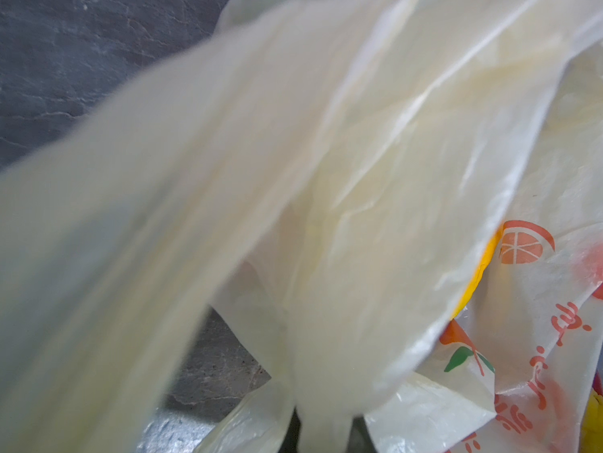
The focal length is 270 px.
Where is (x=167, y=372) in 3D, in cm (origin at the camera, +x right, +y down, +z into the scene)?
(-6.1, 6.3, 13.5)

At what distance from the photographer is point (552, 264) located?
16.9cm

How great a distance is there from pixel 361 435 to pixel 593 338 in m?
0.201

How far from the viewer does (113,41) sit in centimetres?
13.6

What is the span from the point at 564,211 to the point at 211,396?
0.799 ft

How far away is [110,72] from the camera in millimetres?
134

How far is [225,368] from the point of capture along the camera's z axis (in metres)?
0.145

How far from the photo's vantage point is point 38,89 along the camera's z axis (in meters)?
0.123

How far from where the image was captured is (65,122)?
0.126 m

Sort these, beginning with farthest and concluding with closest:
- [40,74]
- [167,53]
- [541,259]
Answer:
[541,259] > [167,53] > [40,74]

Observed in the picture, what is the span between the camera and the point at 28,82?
12.2cm

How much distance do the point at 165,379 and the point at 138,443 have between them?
2.5 centimetres

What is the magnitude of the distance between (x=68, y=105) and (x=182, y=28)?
0.066 metres

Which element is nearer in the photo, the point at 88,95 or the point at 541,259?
the point at 88,95

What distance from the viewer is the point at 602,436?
7.96 inches

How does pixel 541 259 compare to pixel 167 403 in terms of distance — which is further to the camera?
pixel 541 259

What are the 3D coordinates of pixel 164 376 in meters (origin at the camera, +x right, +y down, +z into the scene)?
(-0.062, 0.064, 0.134)

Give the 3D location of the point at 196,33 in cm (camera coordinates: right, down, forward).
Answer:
(-5.6, -9.8, 15.2)

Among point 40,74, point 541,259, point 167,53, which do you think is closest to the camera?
point 40,74

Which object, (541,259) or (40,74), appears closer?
(40,74)

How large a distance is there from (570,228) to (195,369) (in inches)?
9.68

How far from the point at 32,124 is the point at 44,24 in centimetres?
4.2

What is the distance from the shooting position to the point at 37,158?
0.399 ft
